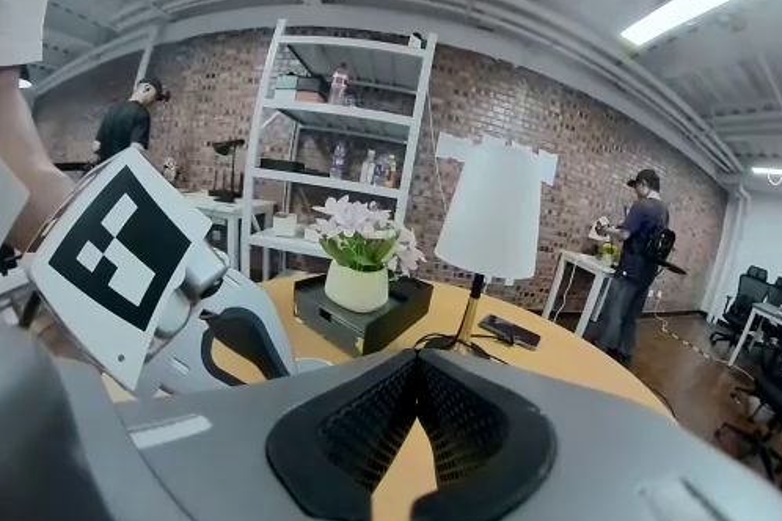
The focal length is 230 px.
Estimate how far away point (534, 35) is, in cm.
148.0
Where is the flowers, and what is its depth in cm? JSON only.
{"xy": [361, 229], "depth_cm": 37.9}
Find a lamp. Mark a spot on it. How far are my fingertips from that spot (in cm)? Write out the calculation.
Where the fingertips would meet: at (403, 343), depth ≈ 10.7 cm
Lamp: at (495, 212), depth ≈ 28.9 cm
Ahead = object depth - fingertip depth = 28.9 - 10.7 = 18.2 cm
Right of the fingertips ≈ 10.4 cm
Down from the fingertips ≈ -7.9 cm
Distance = √(ahead² + right² + down²) = √(18.2² + 10.4² + (-7.9)²) = 22.4 cm
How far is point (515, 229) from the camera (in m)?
0.287
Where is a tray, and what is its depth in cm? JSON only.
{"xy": [371, 311], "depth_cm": 41.9}
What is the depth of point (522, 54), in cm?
175.9
